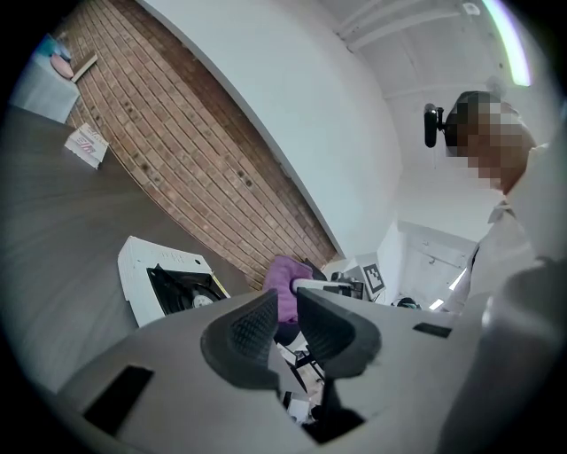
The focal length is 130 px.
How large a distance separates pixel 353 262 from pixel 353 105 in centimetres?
141.8

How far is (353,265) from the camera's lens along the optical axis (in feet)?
4.036

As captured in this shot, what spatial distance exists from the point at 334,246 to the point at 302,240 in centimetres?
43.6

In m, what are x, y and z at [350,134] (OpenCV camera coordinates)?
(0.501, -0.699, 0.870)

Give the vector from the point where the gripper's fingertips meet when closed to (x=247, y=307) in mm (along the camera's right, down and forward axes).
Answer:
(-32, -1, -34)

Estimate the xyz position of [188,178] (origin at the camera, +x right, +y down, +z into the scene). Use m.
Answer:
(-0.514, -0.240, 0.596)

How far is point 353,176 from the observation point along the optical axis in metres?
0.977

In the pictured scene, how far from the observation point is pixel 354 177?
98.8 centimetres

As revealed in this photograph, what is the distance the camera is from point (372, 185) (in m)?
1.146

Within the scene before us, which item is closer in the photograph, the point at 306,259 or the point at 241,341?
the point at 241,341

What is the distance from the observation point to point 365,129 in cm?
94.6

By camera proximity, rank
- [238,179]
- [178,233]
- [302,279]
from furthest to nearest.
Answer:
[238,179]
[178,233]
[302,279]

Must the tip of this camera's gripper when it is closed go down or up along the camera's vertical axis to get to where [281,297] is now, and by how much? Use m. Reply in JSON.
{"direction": "down", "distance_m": 0.050}

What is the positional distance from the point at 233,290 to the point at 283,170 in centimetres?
75.9

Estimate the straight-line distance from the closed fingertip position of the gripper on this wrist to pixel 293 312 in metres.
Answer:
0.093

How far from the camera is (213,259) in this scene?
0.669m

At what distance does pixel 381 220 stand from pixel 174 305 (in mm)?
1647

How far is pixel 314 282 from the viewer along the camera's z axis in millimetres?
198

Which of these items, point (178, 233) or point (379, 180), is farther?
point (379, 180)

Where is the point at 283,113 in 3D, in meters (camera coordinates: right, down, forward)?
(-0.016, -0.604, 0.606)

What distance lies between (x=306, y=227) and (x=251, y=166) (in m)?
0.608

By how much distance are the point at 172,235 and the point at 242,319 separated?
0.643 m

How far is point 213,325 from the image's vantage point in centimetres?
5.3

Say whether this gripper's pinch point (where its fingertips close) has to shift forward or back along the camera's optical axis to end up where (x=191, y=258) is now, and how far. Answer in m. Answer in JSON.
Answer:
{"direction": "forward", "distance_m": 0.250}

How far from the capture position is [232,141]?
653mm

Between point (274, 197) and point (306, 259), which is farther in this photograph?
point (306, 259)

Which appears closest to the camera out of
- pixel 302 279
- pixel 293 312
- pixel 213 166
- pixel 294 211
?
pixel 293 312
